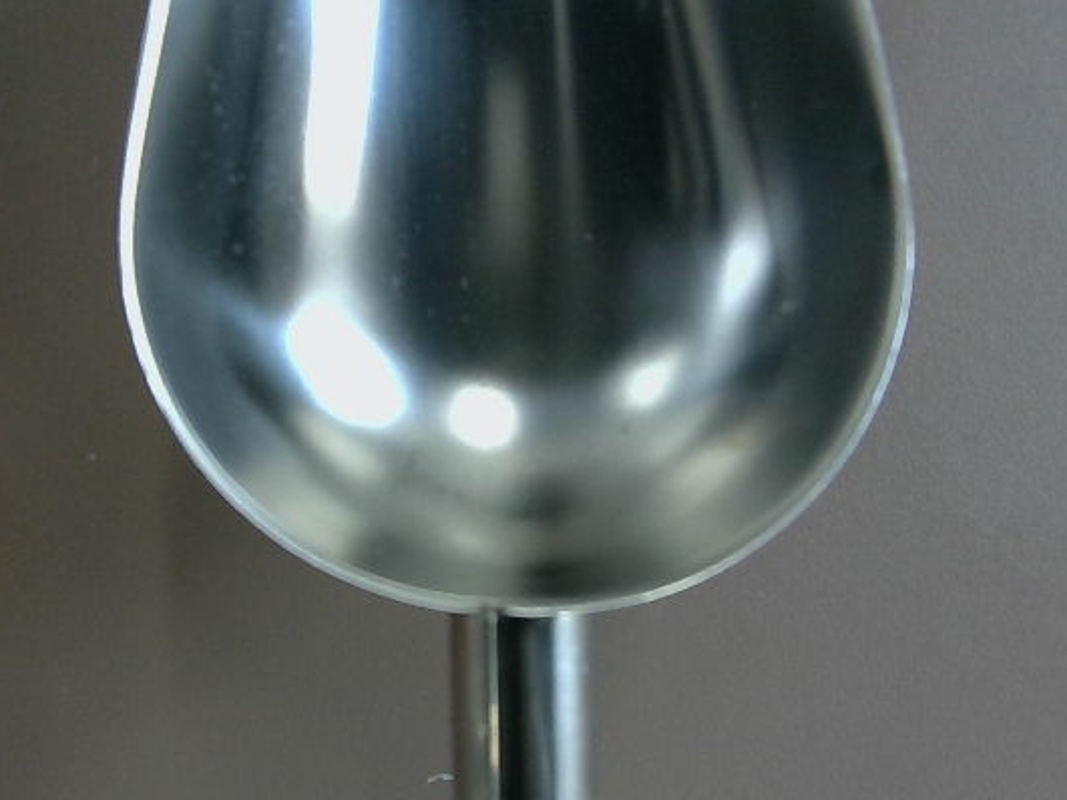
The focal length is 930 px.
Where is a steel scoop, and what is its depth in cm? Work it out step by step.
Pixel: (515, 228)
Endpoints: (165, 414), (871, 414)
Apparent span = 871 − 165 = 706 px
True span ≈ 9.6 cm
Depth = focal length × true span / apparent span = 930 × 9.6 / 706 = 12.6 cm
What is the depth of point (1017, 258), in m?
0.19
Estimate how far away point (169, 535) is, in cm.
19.4
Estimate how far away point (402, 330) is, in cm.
13.1
